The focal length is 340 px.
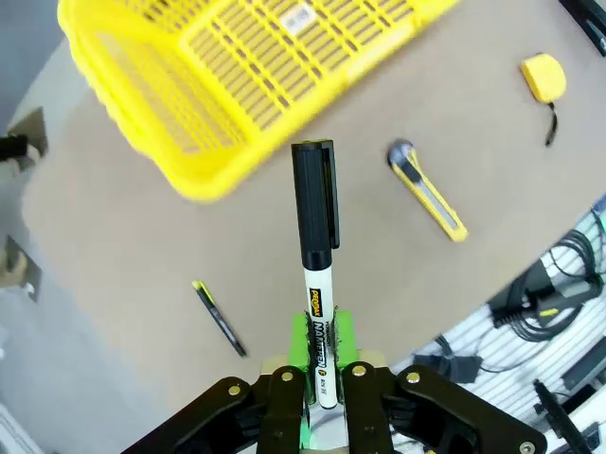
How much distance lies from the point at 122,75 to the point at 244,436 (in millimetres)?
288

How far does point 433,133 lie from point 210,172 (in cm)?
27.2

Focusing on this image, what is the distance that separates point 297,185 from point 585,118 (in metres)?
0.486

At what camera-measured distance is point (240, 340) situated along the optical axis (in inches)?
19.02

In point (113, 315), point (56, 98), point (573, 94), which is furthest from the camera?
point (56, 98)

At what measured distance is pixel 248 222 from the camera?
0.440 meters

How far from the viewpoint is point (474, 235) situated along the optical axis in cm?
40.7

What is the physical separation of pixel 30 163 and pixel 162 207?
1.661 metres

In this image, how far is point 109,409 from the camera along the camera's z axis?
5.892ft

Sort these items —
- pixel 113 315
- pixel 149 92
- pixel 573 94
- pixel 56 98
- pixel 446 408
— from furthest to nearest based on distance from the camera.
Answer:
pixel 56 98
pixel 113 315
pixel 573 94
pixel 149 92
pixel 446 408

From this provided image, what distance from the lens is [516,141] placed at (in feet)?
1.221

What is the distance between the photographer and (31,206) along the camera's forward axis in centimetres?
48.7

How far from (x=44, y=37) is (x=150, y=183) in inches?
71.66

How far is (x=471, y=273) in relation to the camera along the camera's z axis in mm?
418

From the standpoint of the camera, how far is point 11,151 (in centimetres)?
125.3

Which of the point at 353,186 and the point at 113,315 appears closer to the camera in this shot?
the point at 353,186

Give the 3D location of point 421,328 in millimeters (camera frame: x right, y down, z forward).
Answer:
(168, 139, 444)

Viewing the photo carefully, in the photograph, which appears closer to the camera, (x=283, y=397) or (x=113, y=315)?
(x=283, y=397)

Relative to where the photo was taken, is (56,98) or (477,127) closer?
(477,127)

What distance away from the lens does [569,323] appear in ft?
1.772

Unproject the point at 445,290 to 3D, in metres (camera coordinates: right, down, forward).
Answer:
(0.194, 0.083, 0.427)

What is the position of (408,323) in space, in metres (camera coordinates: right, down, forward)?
(0.148, 0.131, 0.444)

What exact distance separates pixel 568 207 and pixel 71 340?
7.574 feet
